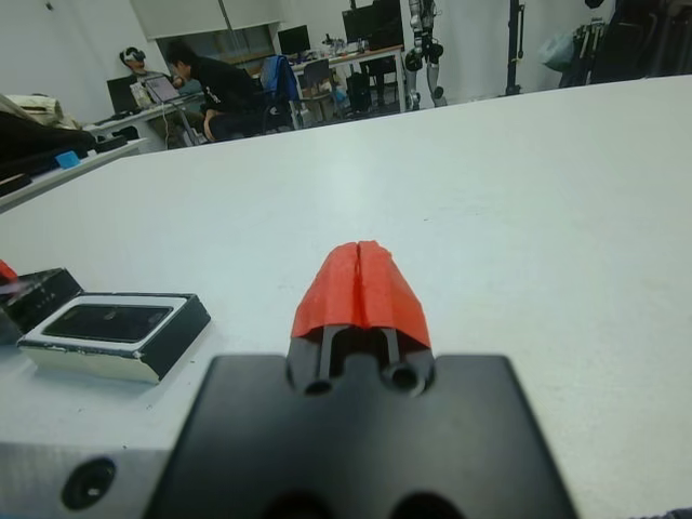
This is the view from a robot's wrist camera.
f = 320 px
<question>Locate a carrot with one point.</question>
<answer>I can't find the carrot in this picture.</answer>
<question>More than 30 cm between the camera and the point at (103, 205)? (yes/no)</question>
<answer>yes</answer>
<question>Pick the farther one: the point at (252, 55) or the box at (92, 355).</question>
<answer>the point at (252, 55)</answer>
